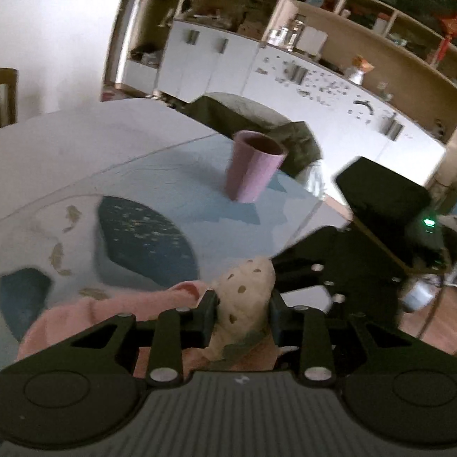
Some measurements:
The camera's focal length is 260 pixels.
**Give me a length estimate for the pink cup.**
About 11.7 cm.

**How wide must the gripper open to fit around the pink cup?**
About 7.1 cm.

